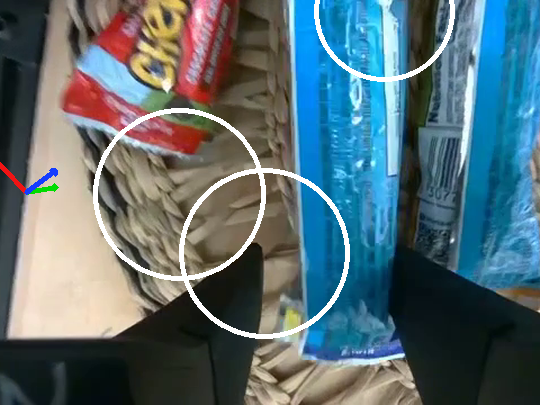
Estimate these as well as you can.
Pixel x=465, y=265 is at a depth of 3.5 inches.
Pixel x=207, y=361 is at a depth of 2.2 inches.
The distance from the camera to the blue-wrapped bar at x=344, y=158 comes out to 3.1 inches.
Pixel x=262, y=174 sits 4.5 inches from the camera.
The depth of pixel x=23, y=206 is 5.5 inches.
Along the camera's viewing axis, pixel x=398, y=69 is 3.1 inches out.
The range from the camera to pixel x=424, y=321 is 3.1 inches.
